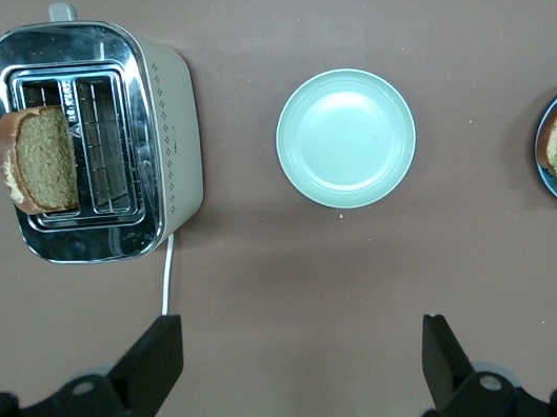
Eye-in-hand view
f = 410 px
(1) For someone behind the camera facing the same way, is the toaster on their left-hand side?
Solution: Yes.
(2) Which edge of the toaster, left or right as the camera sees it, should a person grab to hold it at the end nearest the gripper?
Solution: Right.
